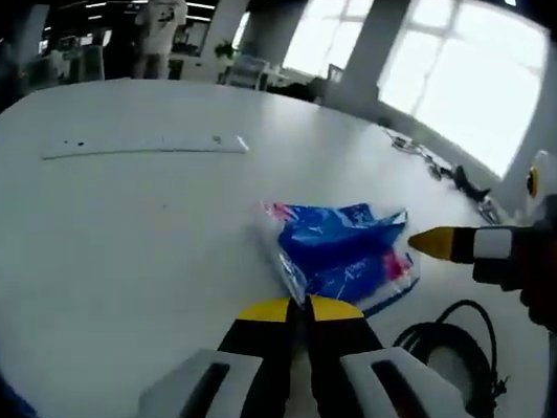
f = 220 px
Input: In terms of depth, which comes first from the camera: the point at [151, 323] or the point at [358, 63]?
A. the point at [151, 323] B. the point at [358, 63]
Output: A.
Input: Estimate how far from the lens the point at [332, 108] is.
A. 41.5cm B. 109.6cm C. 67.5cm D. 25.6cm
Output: B.
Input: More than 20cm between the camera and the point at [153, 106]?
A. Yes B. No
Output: A.
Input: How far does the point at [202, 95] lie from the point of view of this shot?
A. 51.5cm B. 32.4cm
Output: A.
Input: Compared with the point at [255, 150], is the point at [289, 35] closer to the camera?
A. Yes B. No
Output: B.
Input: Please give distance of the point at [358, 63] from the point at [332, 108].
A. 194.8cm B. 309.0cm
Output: A.
